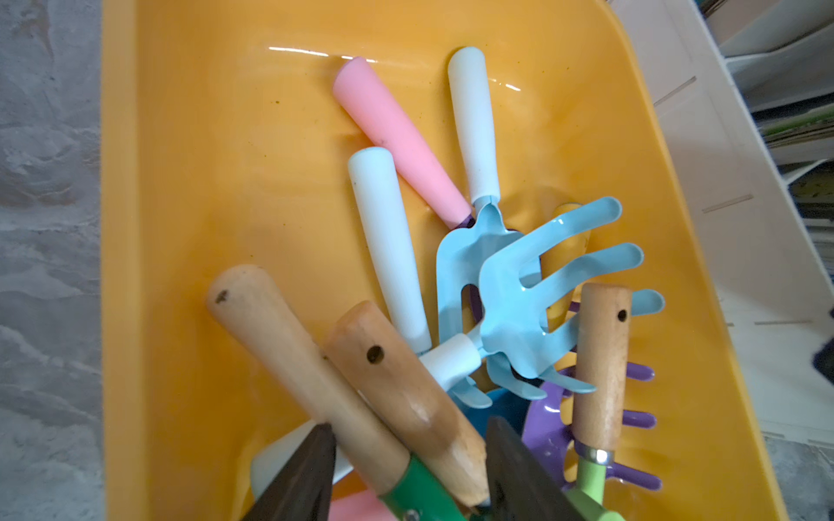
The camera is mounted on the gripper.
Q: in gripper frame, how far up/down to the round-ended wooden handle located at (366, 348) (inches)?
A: It's 0.9in up.
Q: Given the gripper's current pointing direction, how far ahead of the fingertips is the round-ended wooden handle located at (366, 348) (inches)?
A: About 0.4in.
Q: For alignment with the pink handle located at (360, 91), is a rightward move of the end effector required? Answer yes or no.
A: no
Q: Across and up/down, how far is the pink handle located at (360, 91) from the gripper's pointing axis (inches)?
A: You'd move 0.9in left and 3.7in up.
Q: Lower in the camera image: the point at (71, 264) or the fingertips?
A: The fingertips are lower in the camera image.
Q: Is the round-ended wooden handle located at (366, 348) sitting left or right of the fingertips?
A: Confirmed: left.
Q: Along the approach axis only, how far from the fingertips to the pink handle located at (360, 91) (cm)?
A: About 9.9cm along the axis.
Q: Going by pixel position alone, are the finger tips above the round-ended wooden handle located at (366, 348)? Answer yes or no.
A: No.
